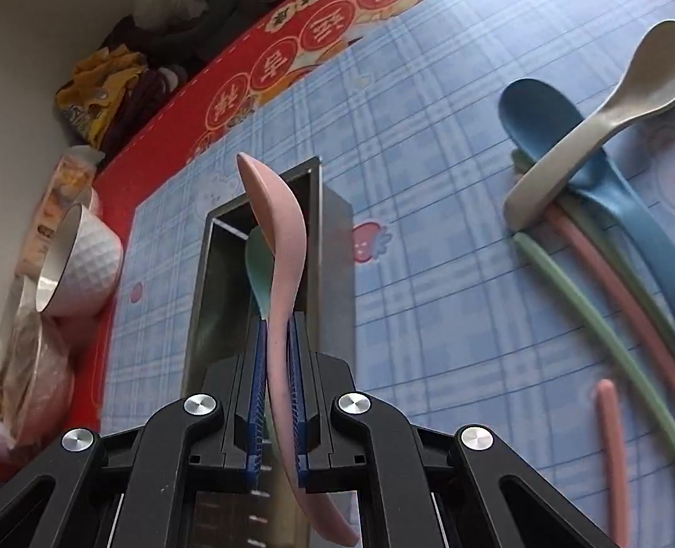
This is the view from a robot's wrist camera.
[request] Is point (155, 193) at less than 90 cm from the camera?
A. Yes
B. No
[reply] A. Yes
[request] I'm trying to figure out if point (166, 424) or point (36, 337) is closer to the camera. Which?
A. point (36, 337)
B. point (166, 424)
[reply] B. point (166, 424)
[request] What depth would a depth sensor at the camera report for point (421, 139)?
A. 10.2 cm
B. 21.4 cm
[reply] B. 21.4 cm
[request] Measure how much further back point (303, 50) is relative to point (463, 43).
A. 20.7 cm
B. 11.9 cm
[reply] B. 11.9 cm
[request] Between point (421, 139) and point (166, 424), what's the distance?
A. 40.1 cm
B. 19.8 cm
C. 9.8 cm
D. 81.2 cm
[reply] B. 19.8 cm
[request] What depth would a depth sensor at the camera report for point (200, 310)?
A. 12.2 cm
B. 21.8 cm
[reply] B. 21.8 cm
